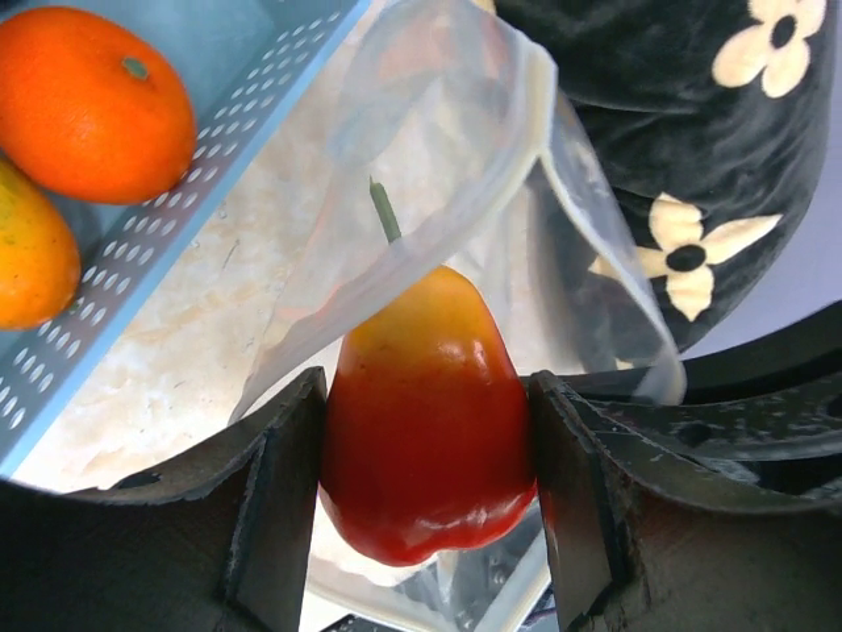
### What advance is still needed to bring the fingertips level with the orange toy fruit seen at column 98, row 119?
3.7 inches

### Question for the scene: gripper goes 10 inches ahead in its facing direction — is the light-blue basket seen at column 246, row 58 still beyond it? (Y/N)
N

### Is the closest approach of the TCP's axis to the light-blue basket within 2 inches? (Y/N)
N

